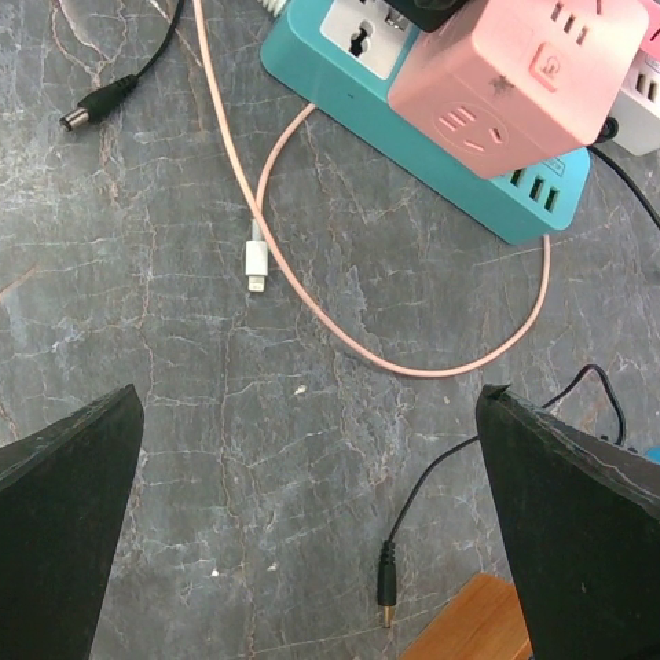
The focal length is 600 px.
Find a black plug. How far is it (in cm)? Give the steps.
Location: (105, 99)
Edges: (64, 130), (137, 75)
Span in the image = √((137 − 64)² + (130 − 75)²) = 91 px
Physical span ≈ 3.5 cm
Distance = focal length × physical span ÷ span in the image = 600 × 3.5 ÷ 91 = 23.1 cm
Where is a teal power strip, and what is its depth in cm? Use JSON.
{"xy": [521, 205], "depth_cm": 26.6}
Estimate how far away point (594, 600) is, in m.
0.09
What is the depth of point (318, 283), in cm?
25.9
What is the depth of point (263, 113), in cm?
25.4
